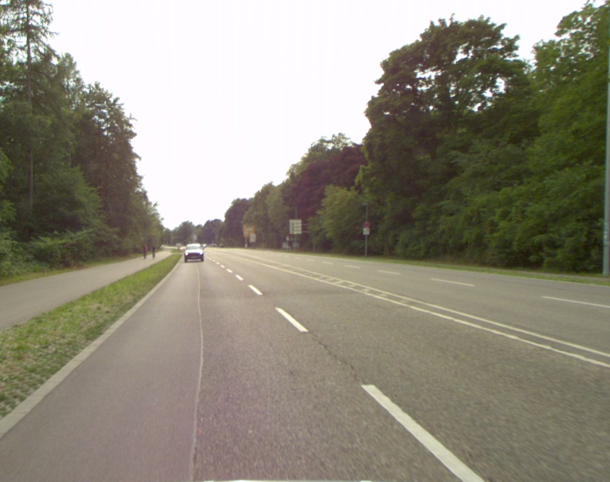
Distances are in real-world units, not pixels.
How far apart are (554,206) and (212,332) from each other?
21.1 meters

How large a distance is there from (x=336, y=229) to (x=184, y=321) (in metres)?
47.1

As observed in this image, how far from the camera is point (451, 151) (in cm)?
3493

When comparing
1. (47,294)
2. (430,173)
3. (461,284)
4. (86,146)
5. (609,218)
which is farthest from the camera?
(86,146)

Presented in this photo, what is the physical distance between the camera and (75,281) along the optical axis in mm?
18723

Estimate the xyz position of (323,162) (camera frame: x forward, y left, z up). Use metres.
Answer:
(79.10, -2.13, 12.82)

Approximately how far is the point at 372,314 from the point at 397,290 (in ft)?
14.7

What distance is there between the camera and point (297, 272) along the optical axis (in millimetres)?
22854

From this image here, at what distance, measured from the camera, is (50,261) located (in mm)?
24258

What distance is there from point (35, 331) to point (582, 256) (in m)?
22.8

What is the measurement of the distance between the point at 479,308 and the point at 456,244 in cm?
2535

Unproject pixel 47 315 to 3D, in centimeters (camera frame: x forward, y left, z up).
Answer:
(995, 611, -177)

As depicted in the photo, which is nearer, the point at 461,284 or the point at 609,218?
the point at 461,284

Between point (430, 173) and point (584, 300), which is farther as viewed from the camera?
point (430, 173)

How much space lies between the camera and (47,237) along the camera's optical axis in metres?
28.8

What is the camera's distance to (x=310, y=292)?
14.4m

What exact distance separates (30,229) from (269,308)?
102 ft

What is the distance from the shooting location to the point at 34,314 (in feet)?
33.4

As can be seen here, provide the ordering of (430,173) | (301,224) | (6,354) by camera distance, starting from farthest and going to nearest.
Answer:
(301,224), (430,173), (6,354)

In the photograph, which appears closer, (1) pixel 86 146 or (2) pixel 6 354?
(2) pixel 6 354

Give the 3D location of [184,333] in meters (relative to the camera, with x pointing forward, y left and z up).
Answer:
(8.41, 2.31, -1.74)

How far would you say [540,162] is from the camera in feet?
92.6

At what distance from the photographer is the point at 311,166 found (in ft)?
260
